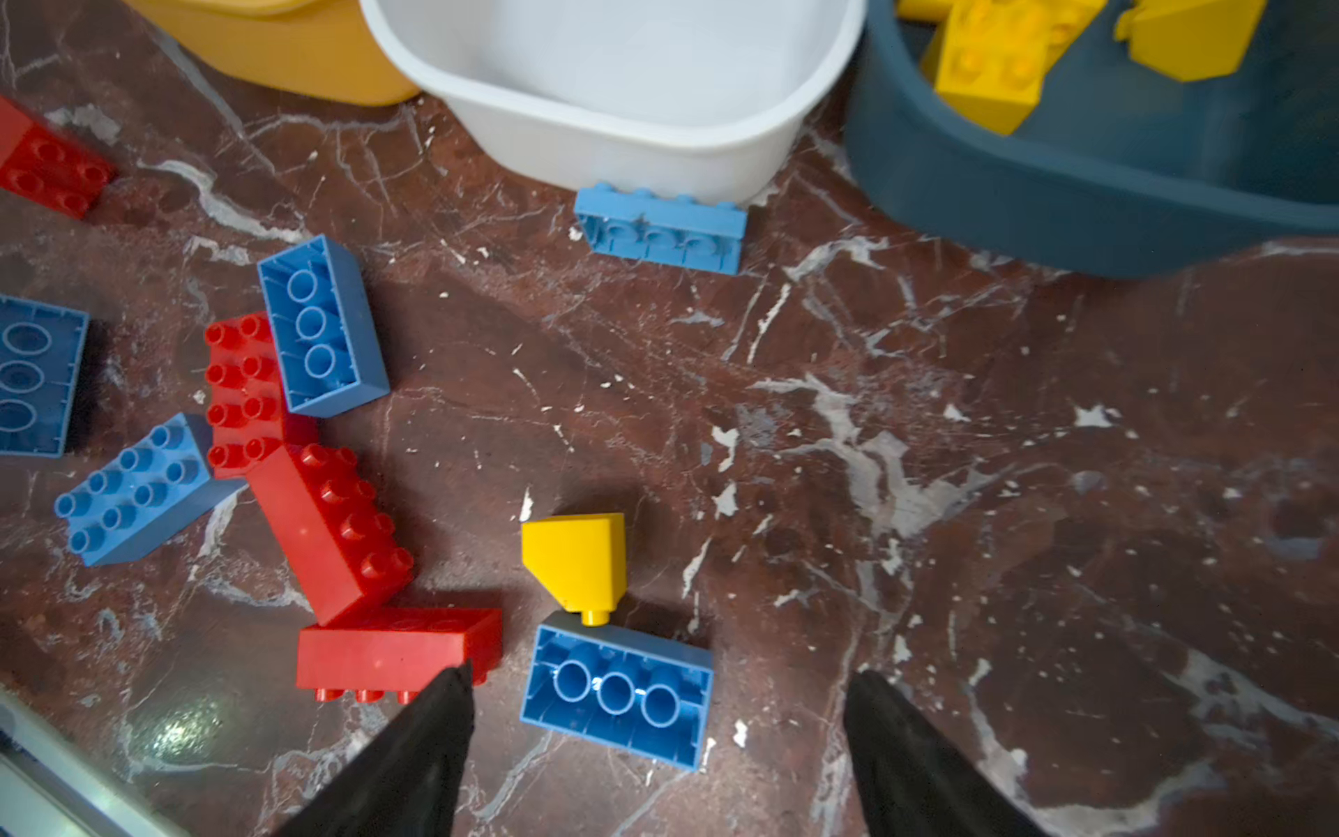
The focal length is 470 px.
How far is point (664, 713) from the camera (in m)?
0.164
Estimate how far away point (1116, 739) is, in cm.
16.7
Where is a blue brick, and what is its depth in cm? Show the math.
Position in the image: (621, 687)
Edge pixels: (532, 663), (707, 713)
Size in pixels = √((707 - 532)² + (713 - 663)²) = 182 px
Physical size ≈ 6.5 cm
Depth = focal length × physical size / size in pixels = 470 × 6.5 / 182 = 16.8 cm
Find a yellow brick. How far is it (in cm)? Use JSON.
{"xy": [574, 550], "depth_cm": 16.3}
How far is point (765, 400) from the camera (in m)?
0.193
